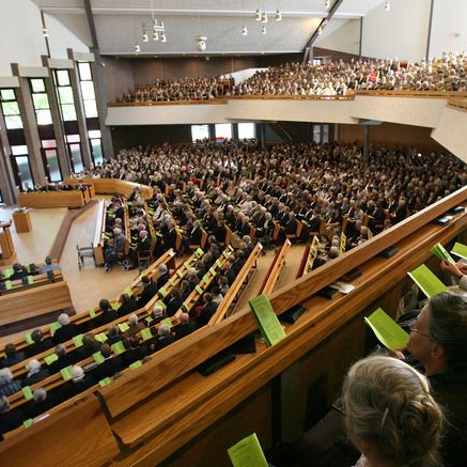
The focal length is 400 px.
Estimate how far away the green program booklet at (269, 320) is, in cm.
148.8
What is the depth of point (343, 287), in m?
1.91
